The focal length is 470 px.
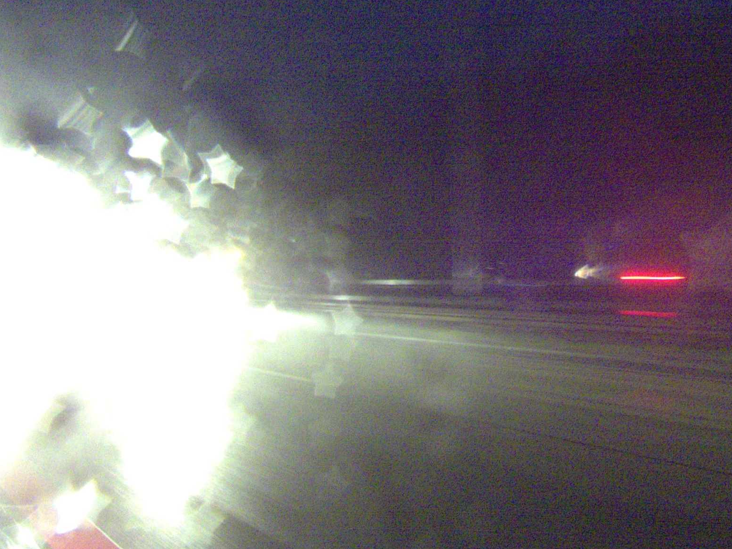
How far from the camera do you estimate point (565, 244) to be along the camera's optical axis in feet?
140

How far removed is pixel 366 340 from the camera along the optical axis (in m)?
11.9

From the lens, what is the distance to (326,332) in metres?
13.0

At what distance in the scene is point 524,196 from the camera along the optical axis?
154 ft

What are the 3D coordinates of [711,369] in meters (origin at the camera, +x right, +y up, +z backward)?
(5.32, -1.42, -7.32)

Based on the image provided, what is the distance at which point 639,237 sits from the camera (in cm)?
4187

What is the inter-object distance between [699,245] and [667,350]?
41801mm

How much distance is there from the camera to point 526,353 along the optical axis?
30.6 ft

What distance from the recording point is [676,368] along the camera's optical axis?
7690mm

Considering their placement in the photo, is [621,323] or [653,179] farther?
[653,179]

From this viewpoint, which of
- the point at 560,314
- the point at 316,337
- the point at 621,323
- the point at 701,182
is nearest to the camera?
the point at 621,323

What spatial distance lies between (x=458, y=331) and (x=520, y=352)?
181 cm

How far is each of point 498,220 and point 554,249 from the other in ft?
27.0

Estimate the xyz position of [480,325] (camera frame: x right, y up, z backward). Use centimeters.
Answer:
(267, -116, -1101)

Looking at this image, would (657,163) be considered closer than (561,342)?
No

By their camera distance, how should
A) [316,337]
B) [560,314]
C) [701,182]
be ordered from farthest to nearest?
[701,182], [316,337], [560,314]

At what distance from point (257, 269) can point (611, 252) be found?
119 ft

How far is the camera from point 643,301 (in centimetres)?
1043

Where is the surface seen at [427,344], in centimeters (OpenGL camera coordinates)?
(138, -152, -1056)

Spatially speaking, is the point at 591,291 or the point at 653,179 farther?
the point at 653,179

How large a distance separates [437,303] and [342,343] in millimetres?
2579

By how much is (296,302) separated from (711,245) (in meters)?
39.9

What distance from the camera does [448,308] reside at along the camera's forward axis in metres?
11.6
